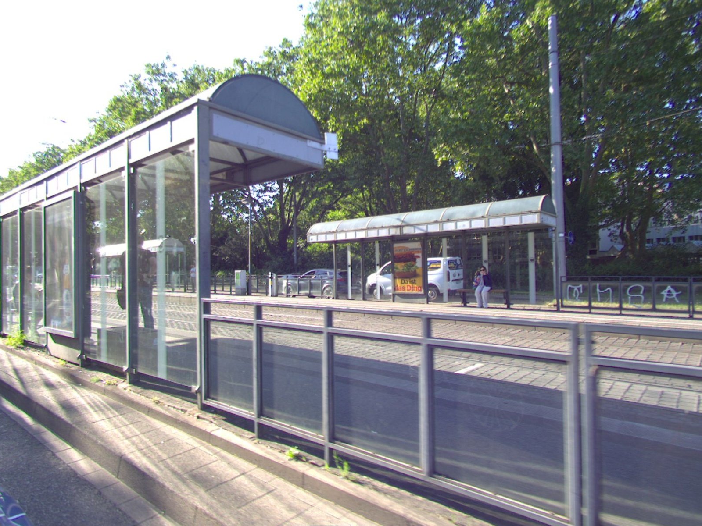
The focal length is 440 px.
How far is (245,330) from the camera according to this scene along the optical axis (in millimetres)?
11163

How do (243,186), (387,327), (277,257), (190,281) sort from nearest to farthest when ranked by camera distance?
(190,281) → (243,186) → (387,327) → (277,257)

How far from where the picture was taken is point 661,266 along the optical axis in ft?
83.0

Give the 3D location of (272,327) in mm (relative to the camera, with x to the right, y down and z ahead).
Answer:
(-2145, 1709, 11814)

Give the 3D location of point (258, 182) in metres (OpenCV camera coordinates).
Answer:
(-1.21, -1.02, 5.64)

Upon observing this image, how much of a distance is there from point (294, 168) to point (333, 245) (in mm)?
12484

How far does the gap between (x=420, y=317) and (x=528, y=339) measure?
3295 mm

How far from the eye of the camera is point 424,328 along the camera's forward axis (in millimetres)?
11457

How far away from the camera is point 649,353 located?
7902mm

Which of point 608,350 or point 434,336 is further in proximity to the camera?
point 434,336

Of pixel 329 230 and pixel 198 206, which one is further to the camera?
pixel 329 230

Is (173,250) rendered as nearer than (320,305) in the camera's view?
No

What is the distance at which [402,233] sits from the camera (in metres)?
13.9

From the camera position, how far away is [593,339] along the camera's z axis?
9354mm

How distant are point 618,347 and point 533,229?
5246 millimetres

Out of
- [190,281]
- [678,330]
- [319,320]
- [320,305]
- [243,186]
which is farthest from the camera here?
[320,305]

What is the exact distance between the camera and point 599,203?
34942 millimetres

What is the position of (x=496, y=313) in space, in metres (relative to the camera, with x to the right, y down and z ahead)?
(3.81, 1.30, 11.81)

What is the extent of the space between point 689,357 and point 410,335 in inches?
195

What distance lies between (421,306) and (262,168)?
10.5m

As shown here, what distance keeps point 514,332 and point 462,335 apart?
127 centimetres

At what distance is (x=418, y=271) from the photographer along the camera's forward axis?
602 inches

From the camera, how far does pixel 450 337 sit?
32.0 feet
